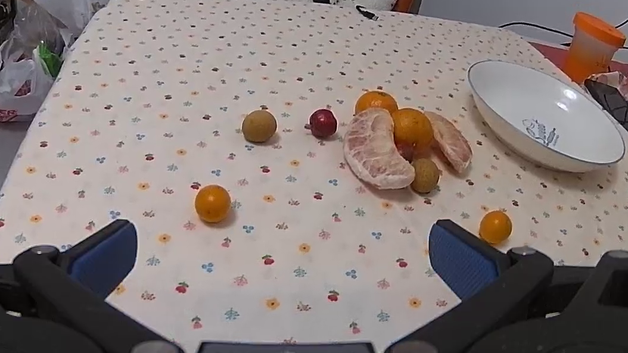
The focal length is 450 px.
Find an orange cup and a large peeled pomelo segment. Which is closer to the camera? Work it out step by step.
Orange cup: pixel (595, 44), depth ≈ 59.1 cm
Large peeled pomelo segment: pixel (370, 152), depth ≈ 34.5 cm
Comparison: 34.5 < 59.1
Closer to the camera: large peeled pomelo segment
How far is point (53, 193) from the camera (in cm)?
27.7
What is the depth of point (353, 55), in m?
0.55
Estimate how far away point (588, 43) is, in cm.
60.0
